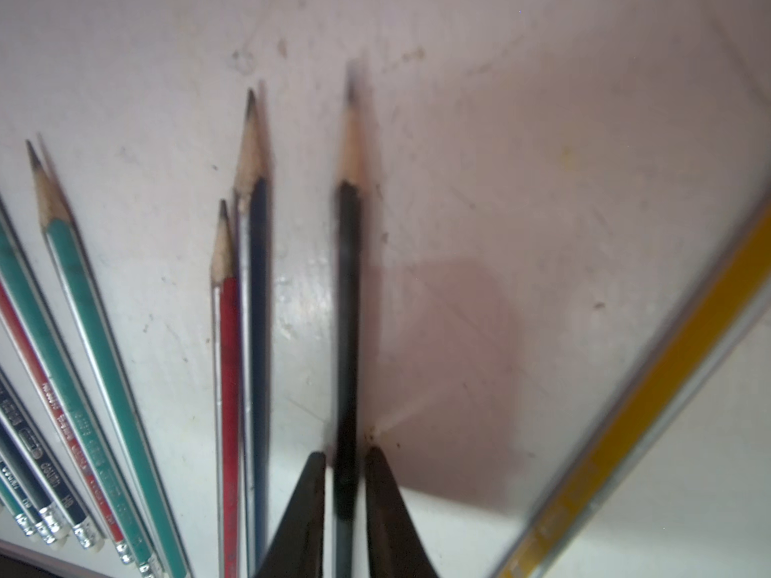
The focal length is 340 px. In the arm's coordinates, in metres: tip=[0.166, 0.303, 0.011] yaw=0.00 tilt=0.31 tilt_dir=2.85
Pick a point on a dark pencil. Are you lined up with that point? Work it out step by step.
Dark pencil: pixel (352, 159)
Going straight down, the gripper lands at: (351, 466)
Gap right in the picture: about -0.001 m
Gap up in the picture: about 0.077 m
Picture right, in the arm's axes = (cos(yaw), sin(yaw)) = (cos(0.00), sin(0.00)) = (1.000, 0.000)
Picture up, in the arm's axes = (-sin(yaw), cos(yaw)) = (0.000, 1.000)
Move = gap right * picture right + gap up * picture up = -0.001 * (1.000, 0.000) + 0.077 * (0.000, 1.000) = (-0.001, 0.077) m
Target = tip + move = (0.166, 0.303) + (-0.001, 0.077) = (0.165, 0.380) m
Length of the move = sqrt((-0.001)^2 + 0.077^2) = 0.077 m
Lined up (within 0.02 m)? 0.077 >= 0.02, so no
